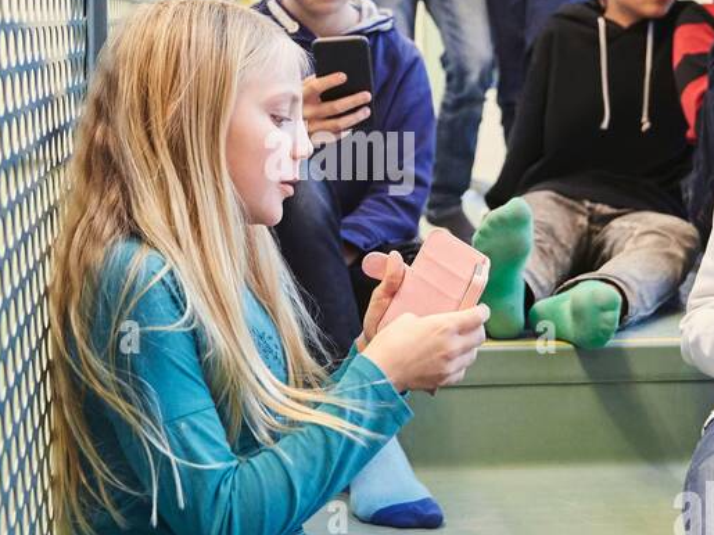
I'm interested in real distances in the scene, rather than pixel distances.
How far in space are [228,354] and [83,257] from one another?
0.14 m

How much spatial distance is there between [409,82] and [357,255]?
0.28m

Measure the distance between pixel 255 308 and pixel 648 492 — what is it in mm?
617

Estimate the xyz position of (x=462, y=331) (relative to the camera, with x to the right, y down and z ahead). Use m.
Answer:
(0.09, 0.05, 1.00)

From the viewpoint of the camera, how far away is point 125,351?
36.8 inches

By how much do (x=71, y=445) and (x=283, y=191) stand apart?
0.29 meters

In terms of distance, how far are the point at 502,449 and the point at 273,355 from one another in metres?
0.57

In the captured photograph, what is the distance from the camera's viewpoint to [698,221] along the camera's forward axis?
5.28ft

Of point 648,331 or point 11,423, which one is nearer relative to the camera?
point 11,423

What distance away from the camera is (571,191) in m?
1.96

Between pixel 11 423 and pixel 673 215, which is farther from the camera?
pixel 673 215

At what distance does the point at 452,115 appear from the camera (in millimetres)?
2661

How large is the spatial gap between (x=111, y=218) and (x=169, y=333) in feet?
0.42

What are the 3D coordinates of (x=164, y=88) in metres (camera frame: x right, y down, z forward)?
(-0.16, -0.15, 1.02)

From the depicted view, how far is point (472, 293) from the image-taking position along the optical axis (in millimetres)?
1031

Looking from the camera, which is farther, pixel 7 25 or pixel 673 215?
pixel 673 215

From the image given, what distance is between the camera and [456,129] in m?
2.67

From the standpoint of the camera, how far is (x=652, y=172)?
192cm

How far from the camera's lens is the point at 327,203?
159 cm

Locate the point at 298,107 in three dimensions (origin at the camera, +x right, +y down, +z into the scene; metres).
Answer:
(-0.05, -0.14, 1.10)

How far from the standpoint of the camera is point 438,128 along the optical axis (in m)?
2.66
